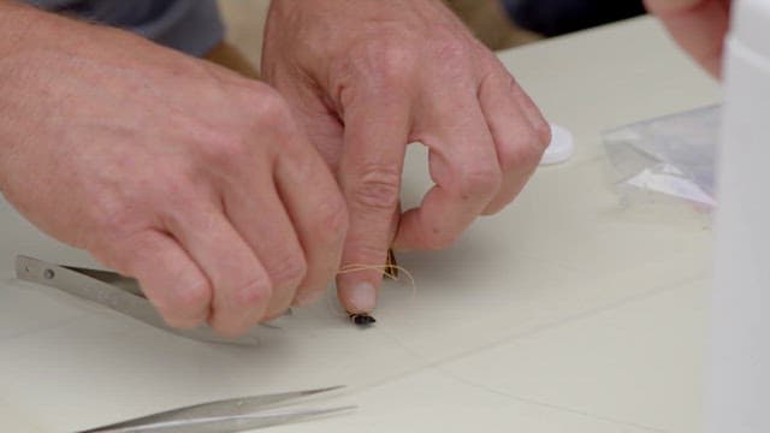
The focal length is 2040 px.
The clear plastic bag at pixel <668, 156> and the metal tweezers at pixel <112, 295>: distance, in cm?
27.7 cm.

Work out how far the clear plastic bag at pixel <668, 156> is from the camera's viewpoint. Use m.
0.972 m.

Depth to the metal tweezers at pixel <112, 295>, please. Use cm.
87.3 cm.

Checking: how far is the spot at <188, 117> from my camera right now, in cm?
81.1 cm.

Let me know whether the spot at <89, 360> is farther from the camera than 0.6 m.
Yes.

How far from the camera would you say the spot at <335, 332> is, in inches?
33.7 in.

